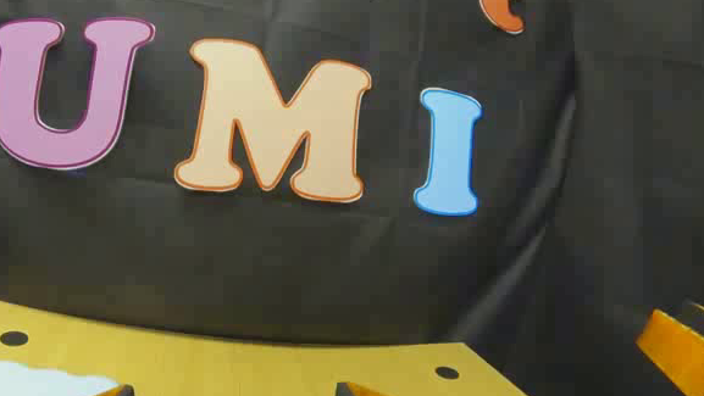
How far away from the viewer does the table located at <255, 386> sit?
That's 21.0 in.
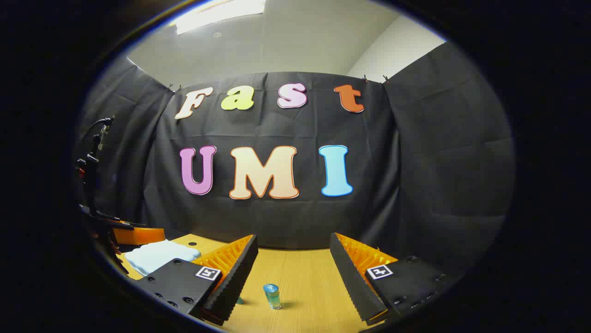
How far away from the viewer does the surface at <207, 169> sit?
That's 29.6 in.
